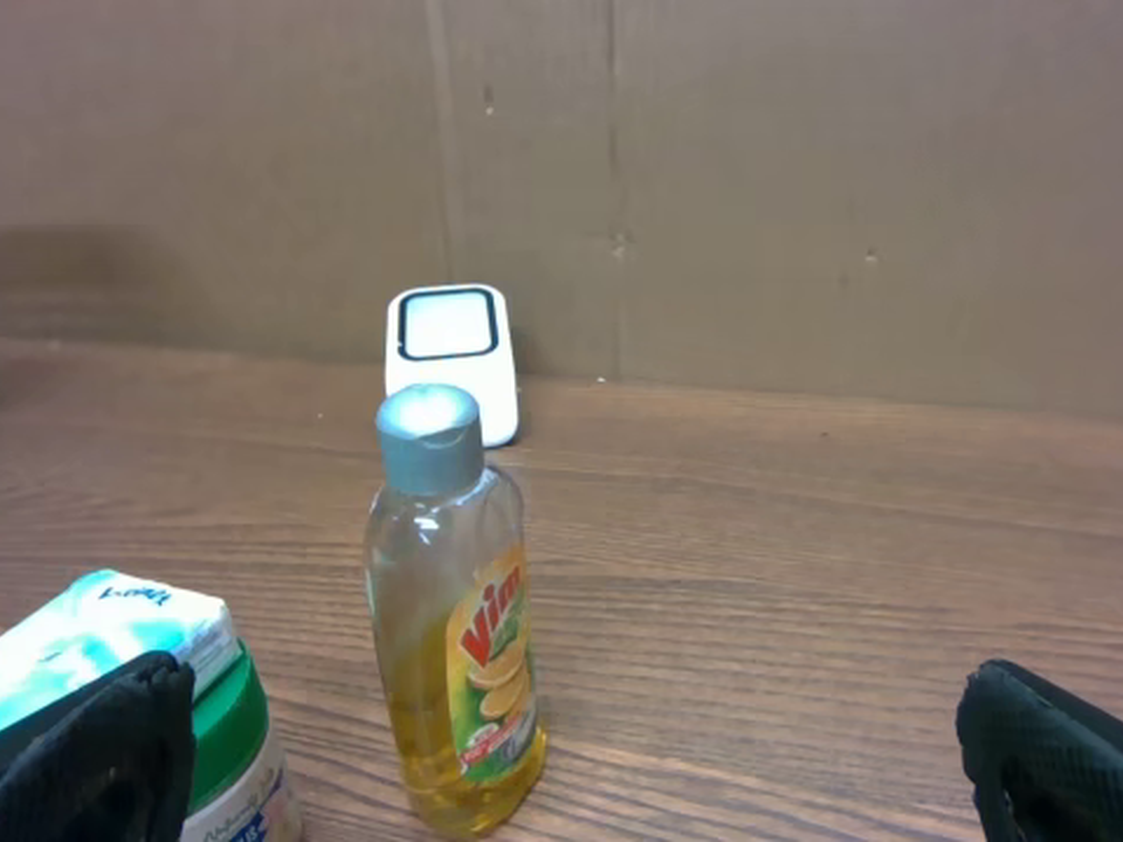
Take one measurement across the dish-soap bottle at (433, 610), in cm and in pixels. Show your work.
Real size ≈ 5.0 cm
Edge pixels: (372, 617), (526, 602)
Size in the image = sqrt((526 - 372)^2 + (617 - 602)^2) = 155 px
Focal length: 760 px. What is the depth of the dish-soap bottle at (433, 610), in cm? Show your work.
Distance from the camera = focal length * real size / size in the image = 760 * 5.0 / 155 = 24.5 cm
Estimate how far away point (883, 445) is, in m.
0.536
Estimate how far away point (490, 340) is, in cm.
55.3
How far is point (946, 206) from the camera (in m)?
0.534
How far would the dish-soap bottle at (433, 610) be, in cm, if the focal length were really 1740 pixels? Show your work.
Distance from the camera = focal length * real size / size in the image = 1740 * 5.0 / 155 = 56.1 cm
